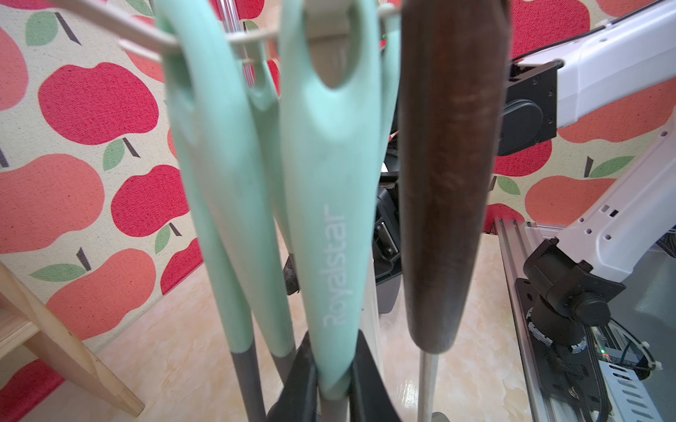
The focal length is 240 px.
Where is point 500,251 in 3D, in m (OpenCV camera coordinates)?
(0.381, 0.097, 0.539)

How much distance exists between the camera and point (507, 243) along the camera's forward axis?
557mm

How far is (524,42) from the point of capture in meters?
0.46

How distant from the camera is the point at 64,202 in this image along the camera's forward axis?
42.0cm

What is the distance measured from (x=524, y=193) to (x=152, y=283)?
36.09 inches

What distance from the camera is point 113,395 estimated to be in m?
0.32

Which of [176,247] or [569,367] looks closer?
[569,367]

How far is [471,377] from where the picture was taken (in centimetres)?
34.4

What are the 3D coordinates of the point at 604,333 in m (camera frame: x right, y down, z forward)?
(0.422, 0.186, 0.367)

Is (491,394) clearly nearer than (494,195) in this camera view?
Yes

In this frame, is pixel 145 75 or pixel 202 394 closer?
pixel 202 394

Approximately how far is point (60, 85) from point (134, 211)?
0.772ft

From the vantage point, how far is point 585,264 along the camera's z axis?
0.29 metres

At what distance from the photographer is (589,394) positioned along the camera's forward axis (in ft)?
1.00

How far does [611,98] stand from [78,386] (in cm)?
79.5

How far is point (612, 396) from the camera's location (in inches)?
12.10

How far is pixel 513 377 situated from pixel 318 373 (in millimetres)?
419

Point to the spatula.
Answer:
[329,219]
